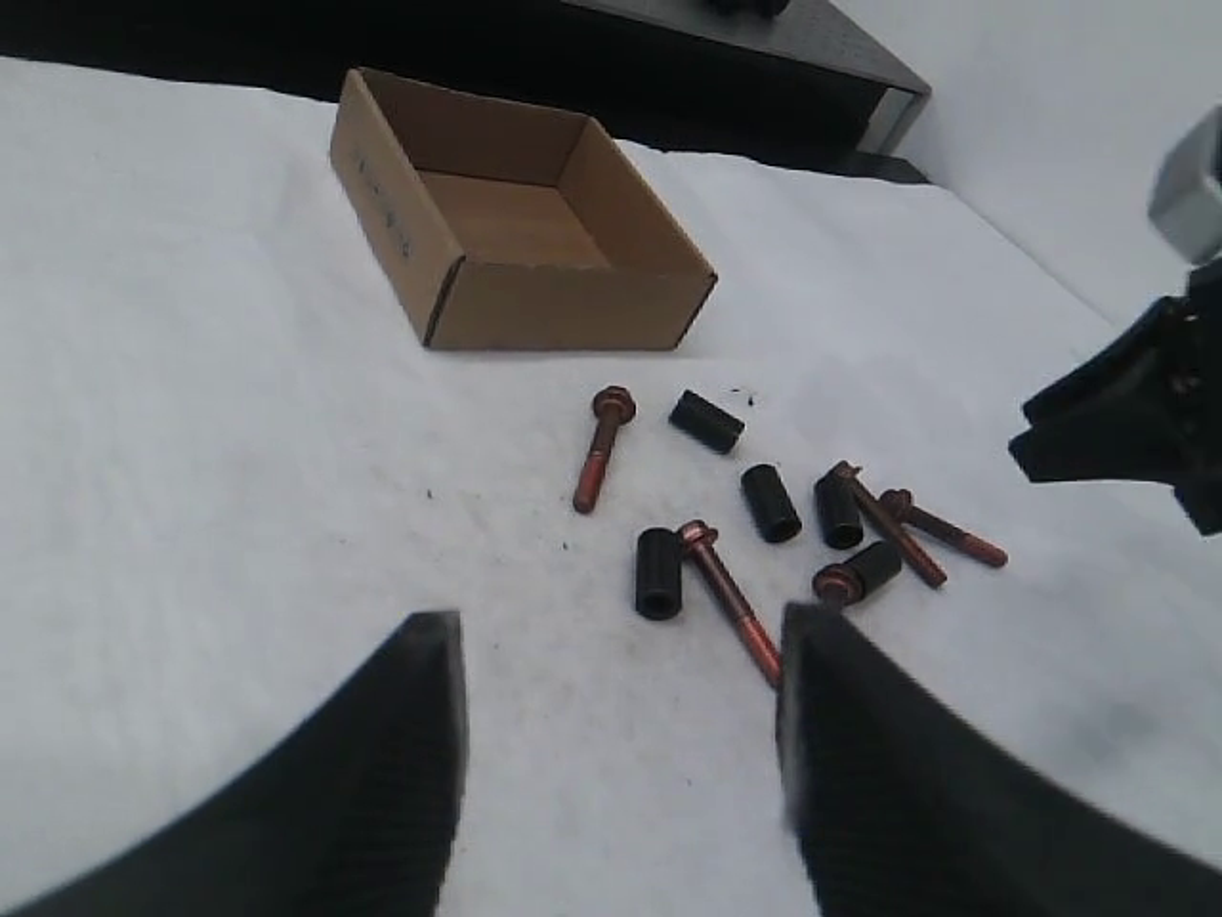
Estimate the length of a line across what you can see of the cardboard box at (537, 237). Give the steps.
Physical size ≈ 18.6 cm
Edges: (347, 197), (717, 276)
Size in pixels = sqrt((717 - 347)^2 + (276 - 197)^2) = 378 px
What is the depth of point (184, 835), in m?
0.072
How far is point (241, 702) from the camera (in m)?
0.264
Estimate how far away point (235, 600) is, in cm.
28.6
